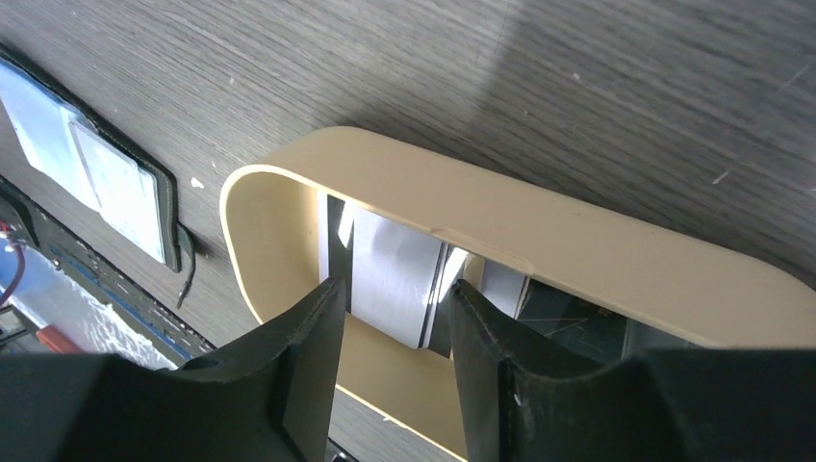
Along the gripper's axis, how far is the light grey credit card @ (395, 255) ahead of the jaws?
10 mm
